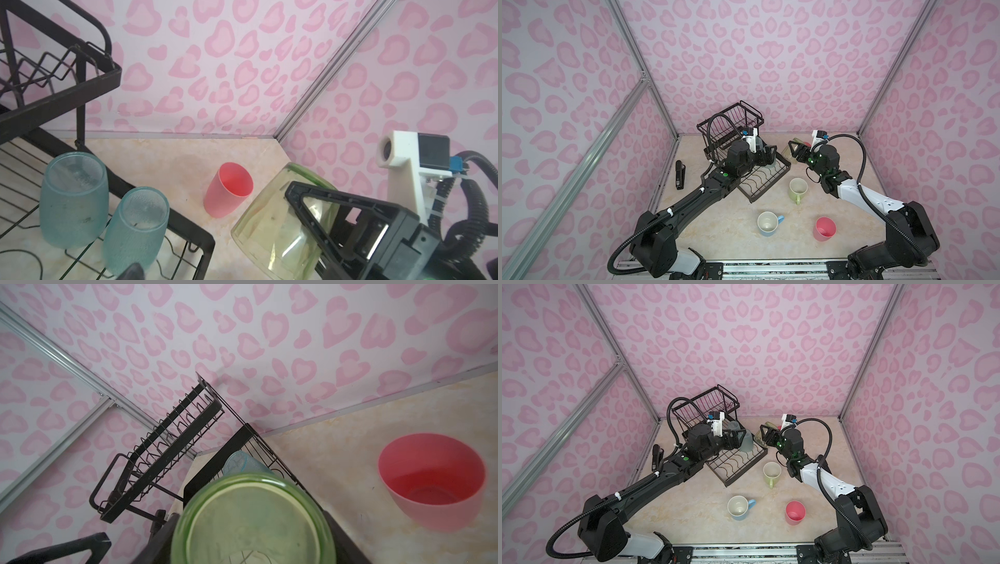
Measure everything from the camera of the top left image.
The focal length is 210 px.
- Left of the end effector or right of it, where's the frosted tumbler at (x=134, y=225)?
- left
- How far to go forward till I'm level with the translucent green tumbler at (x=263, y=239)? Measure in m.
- 0.071m
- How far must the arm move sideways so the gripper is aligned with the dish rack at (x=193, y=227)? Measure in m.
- 0.060m left
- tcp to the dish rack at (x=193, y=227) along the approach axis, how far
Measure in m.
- 0.203m
